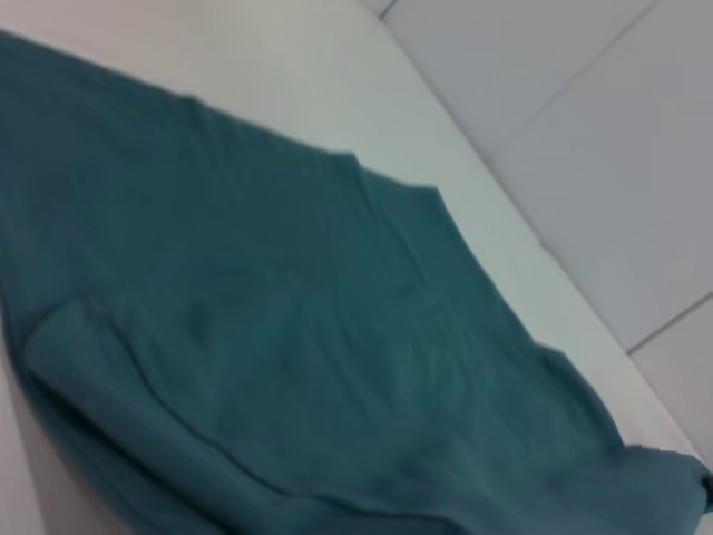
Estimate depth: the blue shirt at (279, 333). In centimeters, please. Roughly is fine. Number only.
37
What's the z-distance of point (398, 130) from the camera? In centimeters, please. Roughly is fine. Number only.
87
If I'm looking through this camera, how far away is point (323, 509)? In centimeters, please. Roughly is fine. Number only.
30
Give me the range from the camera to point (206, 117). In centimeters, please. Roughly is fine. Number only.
49
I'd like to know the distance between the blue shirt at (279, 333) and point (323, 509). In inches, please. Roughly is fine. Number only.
4
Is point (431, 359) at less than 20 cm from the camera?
nope
